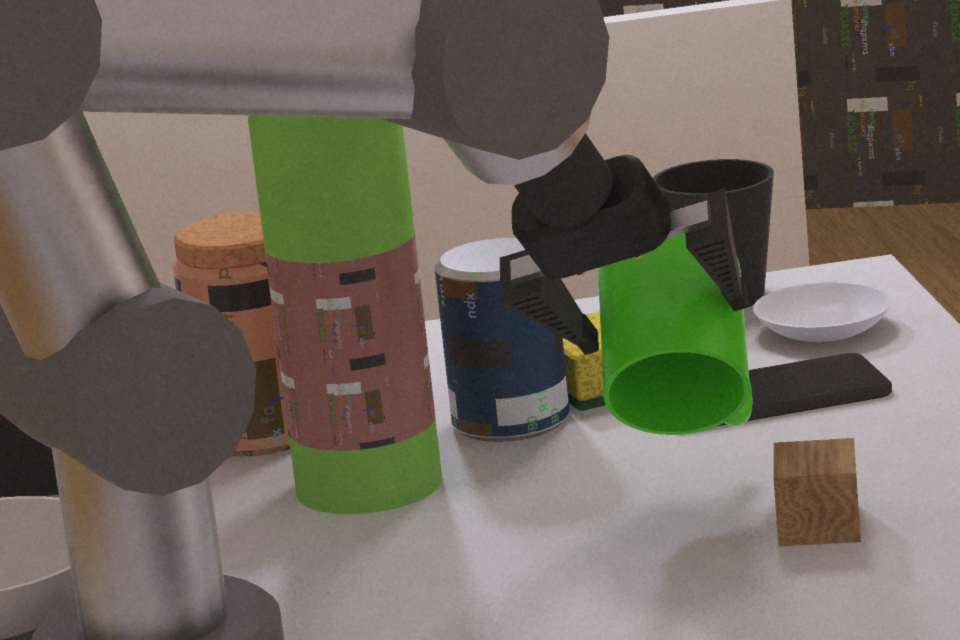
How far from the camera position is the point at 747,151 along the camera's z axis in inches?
94.78

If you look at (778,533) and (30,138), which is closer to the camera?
(30,138)

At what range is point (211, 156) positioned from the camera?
234.4 cm

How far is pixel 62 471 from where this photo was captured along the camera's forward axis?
151.6cm

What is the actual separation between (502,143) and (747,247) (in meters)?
0.572

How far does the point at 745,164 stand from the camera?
207.4 cm

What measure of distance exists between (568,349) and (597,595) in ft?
0.985

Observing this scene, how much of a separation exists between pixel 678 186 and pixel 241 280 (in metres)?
0.378

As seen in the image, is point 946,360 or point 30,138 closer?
point 30,138

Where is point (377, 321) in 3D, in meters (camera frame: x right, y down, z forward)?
(-0.059, 0.001, 1.735)

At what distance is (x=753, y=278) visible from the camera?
2044 mm

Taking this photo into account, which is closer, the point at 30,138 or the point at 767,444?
the point at 30,138

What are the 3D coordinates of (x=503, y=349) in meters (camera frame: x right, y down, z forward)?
(0.014, 0.018, 1.833)

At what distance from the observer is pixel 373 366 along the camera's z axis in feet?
5.715

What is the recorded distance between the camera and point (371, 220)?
1.718 m

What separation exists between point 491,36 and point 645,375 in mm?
337

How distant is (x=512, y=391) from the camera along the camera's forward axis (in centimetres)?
184.2
